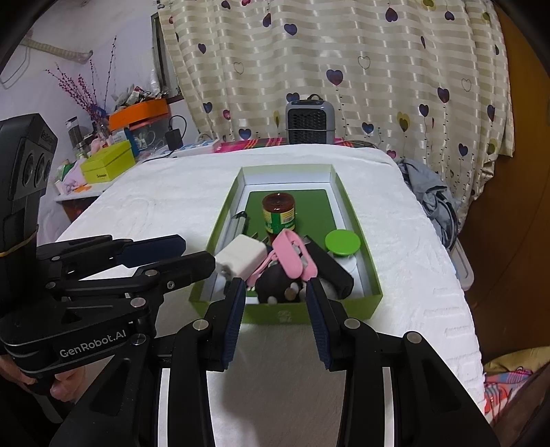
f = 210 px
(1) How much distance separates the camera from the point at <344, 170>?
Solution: That's 36.0 centimeters.
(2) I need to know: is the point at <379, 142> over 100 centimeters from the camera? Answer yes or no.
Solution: No.
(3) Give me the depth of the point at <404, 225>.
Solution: The camera is 23.6 centimeters from the point at <404, 225>.
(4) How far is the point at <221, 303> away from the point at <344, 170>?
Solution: It's about 34.0 centimeters.
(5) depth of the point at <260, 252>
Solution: I'd say 18.0 centimeters.
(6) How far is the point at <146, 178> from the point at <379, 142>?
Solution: roughly 79.9 centimeters
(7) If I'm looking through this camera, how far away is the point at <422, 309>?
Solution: 14.5 centimeters from the camera.
